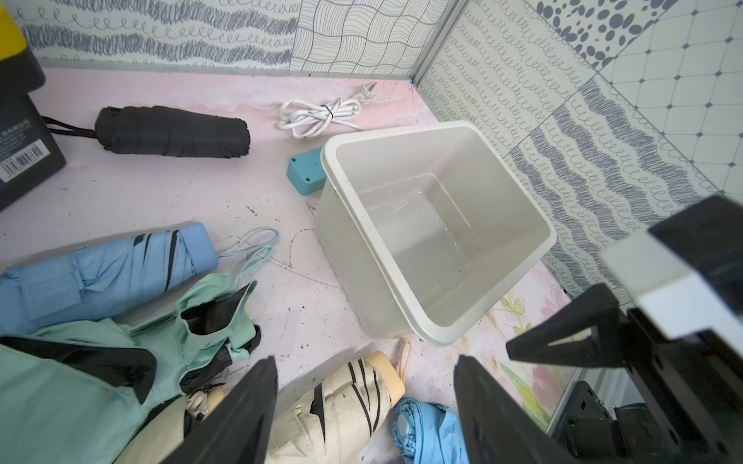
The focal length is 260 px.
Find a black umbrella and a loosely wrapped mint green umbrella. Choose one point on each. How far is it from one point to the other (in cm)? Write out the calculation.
Black umbrella: at (168, 133), depth ~ 30.8 cm
Loosely wrapped mint green umbrella: at (80, 382), depth ~ 16.0 cm
Difference across the image ~ 20.1 cm
Depth difference = 30.8 - 16.0 = 14.8 cm
Total distance = sqrt(difference across the image**2 + depth difference**2) = sqrt(20.1**2 + 14.8**2) = 25.0 cm
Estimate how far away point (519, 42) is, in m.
0.565
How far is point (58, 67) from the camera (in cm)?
34.2
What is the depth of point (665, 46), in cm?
41.7
